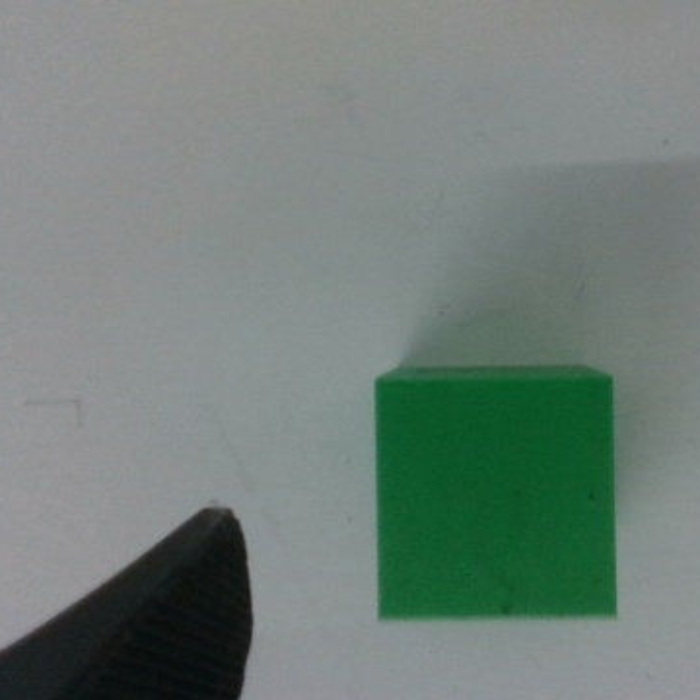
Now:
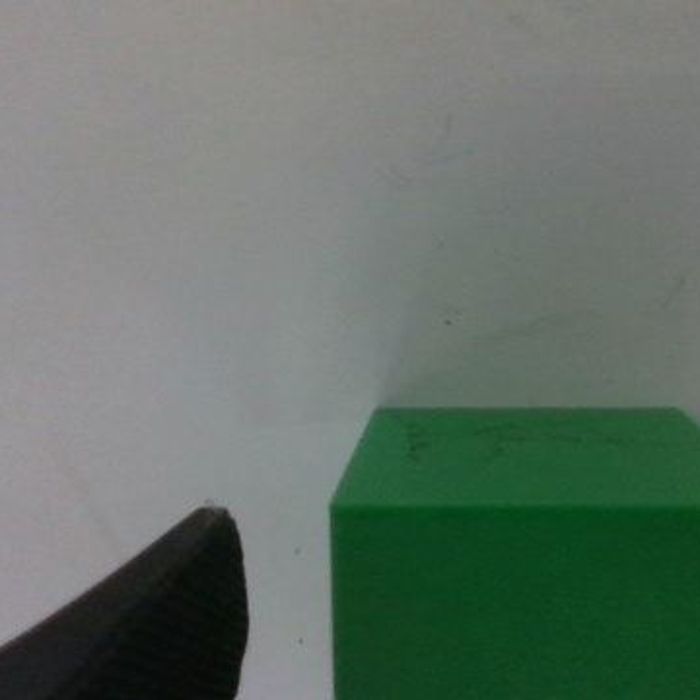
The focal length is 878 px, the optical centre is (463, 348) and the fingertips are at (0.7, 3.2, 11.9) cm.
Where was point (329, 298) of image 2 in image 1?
[369, 299]
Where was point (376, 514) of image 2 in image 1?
[399, 384]
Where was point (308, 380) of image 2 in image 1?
[356, 350]
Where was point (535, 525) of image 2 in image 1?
[483, 398]
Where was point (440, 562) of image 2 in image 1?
[432, 419]
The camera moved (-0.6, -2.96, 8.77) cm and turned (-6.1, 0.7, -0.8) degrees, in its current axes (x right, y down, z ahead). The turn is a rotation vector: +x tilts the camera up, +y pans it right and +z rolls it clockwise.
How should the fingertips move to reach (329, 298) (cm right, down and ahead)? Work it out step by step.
Same point in image 1: (369, 299)
Lens distortion: small
Corrected for the turn = (369, 299) rotated by (6.1, -0.7, 0.8) degrees = (358, 203)
Parallax in y = 203 − 298 = -95 px
Pixels from centre = 203 − 348 = -145 px
Depth = (focal length × move down − pixels from centre × move ahead) / parallax = (878 × (-2.96) − (-145) × 8.77) / (-95) = (-2598.88 − (-1271.65)) / (-95) = -1327.23 / (-95) = 14.0 cm
Right of the camera = (x − centre x) × depth / focal length = (329 − 463) × 14.0 / 878 = -2.1 cm
Down from the camera = (y − centre y) × depth / focal length = (298 − 348) × 14.0 / 878 = -0.8 cm
From the fingertips = (right, down, depth) − fingertips = (-2.1, -0.8, 14.0) − (0.7, 3.2, 11.9) = (-2.8, -4.0, 2.1) cm
Between the fingers? no
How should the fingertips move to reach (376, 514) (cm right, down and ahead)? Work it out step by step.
Same point in image 1: (399, 384)
Lens distortion: small
Corrected for the turn = (399, 384) rotated by (6.1, -0.7, 0.8) degrees = (388, 289)
Parallax in y = 289 − 514 = -225 px
Pixels from centre = 289 − 348 = -59 px
Depth = (focal length × move down − pixels from centre × move ahead) / parallax = (878 × (-2.96) − (-59) × 8.77) / (-225) = (-2598.88 − (-517.43)) / (-225) = -2081.45 / (-225) = 9.3 cm
Right of the camera = (x − centre x) × depth / focal length = (376 − 463) × 9.3 / 878 = -0.9 cm
Down from the camera = (y − centre y) × depth / focal length = (514 − 348) × 9.3 / 878 = 1.8 cm
From the fingertips = (right, down, depth) − fingertips = (-0.9, 1.8, 9.3) − (0.7, 3.2, 11.9) = (-1.6, -1.4, -2.6) cm
Between the fingers? no
